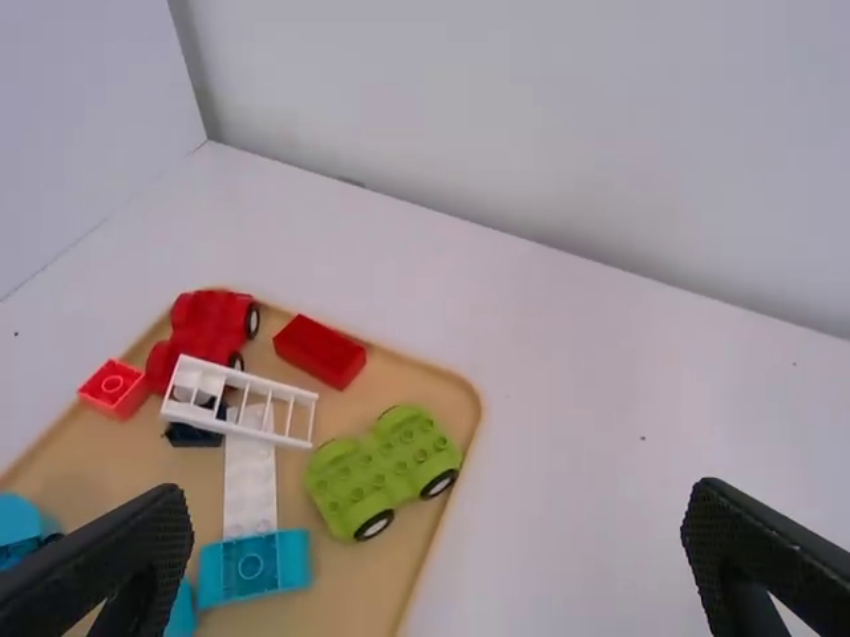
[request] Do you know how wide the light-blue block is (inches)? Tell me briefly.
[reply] The real width of the light-blue block is roughly 1.3 in.
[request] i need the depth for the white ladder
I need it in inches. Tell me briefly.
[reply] Looking through the camera, the white ladder is about 14.5 in away.
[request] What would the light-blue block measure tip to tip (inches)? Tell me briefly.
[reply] The real-world length of the light-blue block comes to approximately 2.4 in.
